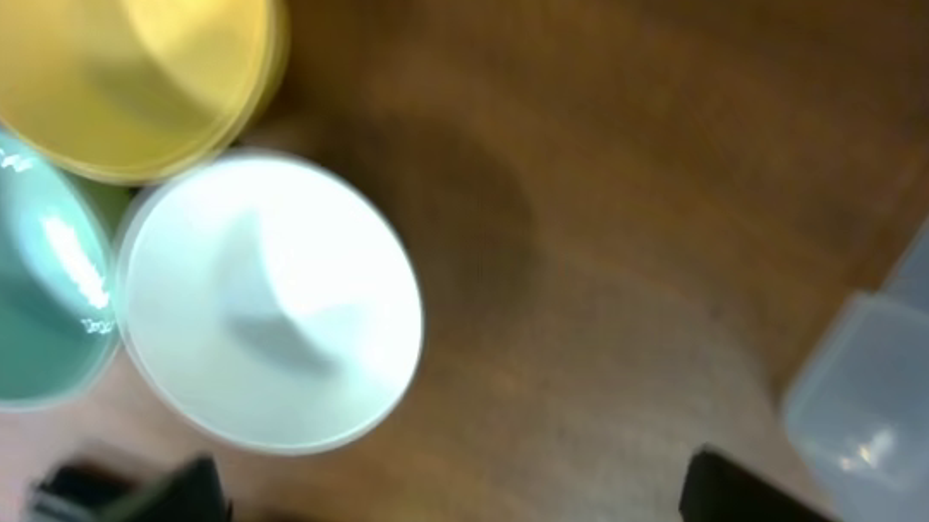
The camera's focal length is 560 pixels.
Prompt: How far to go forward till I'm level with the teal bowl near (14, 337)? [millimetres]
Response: I'd say 156 mm.

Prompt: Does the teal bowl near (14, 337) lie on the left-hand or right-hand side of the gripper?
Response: My answer: left.

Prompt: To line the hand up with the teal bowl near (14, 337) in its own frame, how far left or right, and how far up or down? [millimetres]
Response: It's 214 mm to the left and 67 mm down in the gripper's frame.

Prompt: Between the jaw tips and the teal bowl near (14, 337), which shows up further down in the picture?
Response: The jaw tips are further down in the picture.

